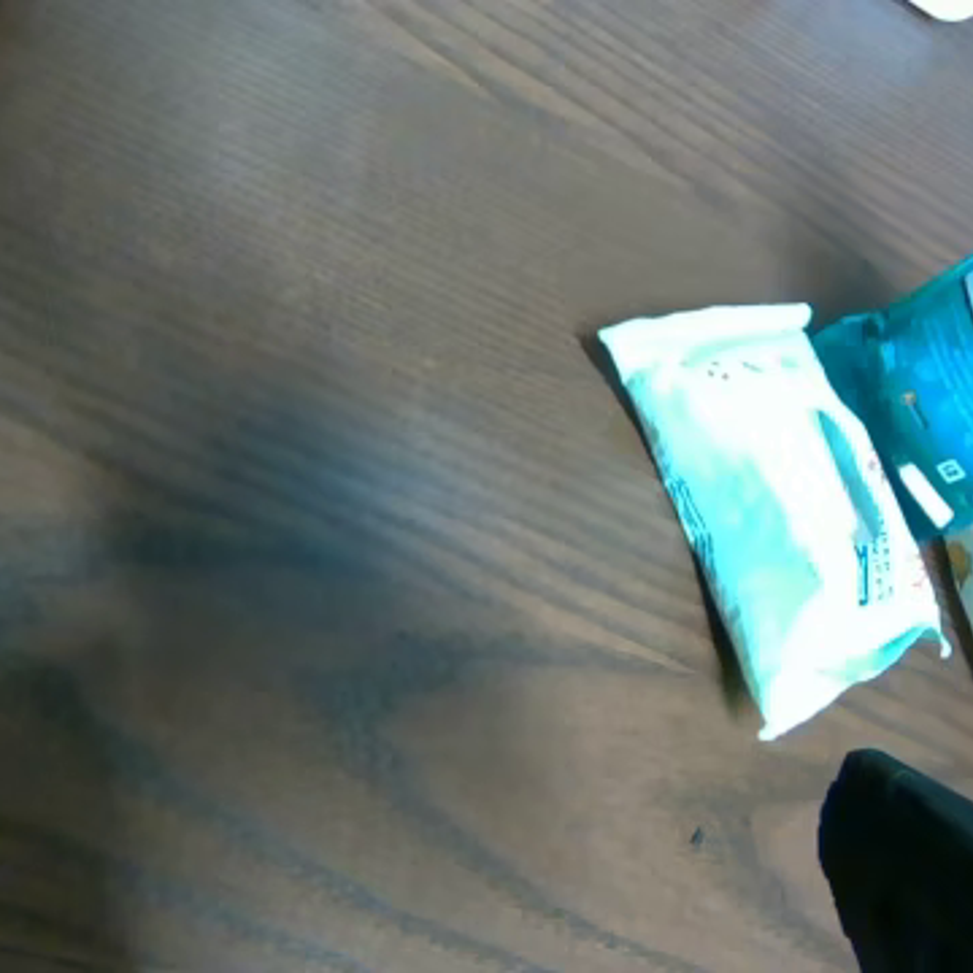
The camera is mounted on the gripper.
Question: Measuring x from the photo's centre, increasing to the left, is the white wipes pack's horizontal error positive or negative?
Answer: negative

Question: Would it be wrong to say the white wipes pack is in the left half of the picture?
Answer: yes

